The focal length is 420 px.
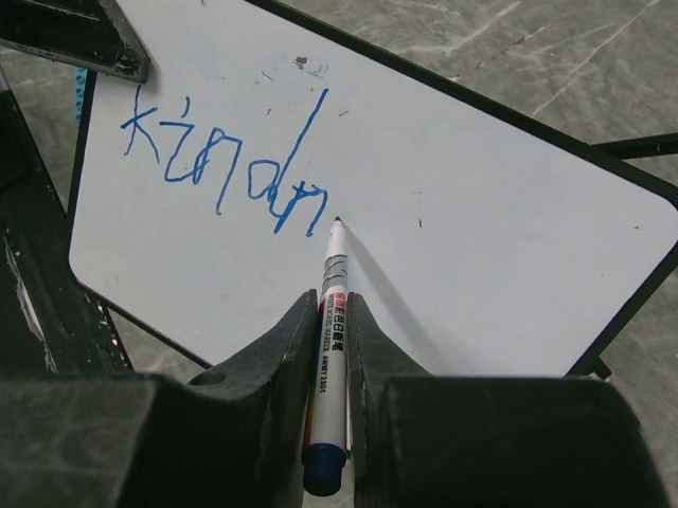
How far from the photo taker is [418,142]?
0.180 meters

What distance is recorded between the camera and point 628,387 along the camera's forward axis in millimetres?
358

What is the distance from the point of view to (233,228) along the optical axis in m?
0.223

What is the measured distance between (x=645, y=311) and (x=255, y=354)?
40.2 centimetres

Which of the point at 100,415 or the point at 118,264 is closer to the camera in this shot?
the point at 100,415

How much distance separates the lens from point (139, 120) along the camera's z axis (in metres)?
0.224

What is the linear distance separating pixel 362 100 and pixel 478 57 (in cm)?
32.0

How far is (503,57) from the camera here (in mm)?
435

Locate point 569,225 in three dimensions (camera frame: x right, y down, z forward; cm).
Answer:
(9.0, -1.1, 16.8)

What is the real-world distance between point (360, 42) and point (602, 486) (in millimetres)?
182

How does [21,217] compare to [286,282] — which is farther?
[21,217]

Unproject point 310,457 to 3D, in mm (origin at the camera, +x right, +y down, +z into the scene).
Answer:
(-7, 42, 85)

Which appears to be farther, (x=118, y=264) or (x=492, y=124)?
(x=118, y=264)

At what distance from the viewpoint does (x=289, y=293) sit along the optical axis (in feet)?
0.721

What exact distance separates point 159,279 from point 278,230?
0.294 feet

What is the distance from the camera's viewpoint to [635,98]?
41.4cm

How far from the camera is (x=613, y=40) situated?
429 mm

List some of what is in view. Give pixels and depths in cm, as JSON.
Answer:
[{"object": "whiteboard", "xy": [487, 243], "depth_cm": 18.1}, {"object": "marker", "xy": [334, 270], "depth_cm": 16.1}]
